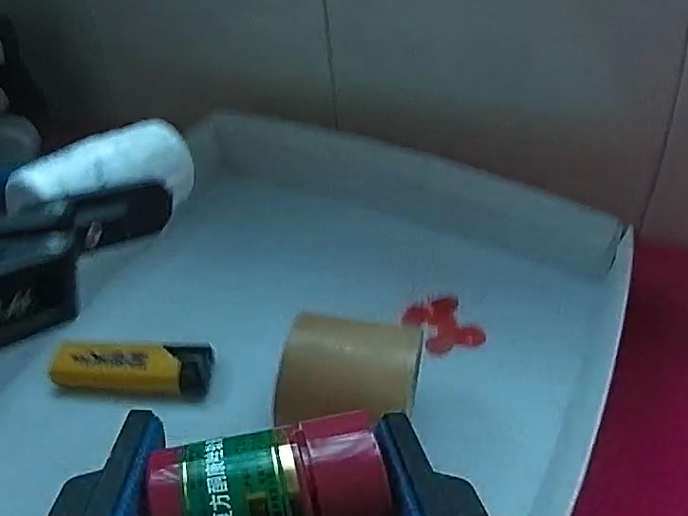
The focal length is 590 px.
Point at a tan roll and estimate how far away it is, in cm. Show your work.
Position in the image: (350, 368)
Edge pixels: (279, 367), (416, 384)
Apparent span = √((416 − 279)² + (384 − 367)²) = 138 px
True span ≈ 4.9 cm
Depth = focal length × true span / apparent span = 590 × 4.9 / 138 = 20.9 cm
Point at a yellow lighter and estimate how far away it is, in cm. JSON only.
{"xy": [132, 370], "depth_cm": 25.5}
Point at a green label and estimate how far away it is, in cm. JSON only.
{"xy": [269, 510], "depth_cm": 9.1}
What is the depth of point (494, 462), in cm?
21.4
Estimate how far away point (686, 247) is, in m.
0.278
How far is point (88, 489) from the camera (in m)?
0.087
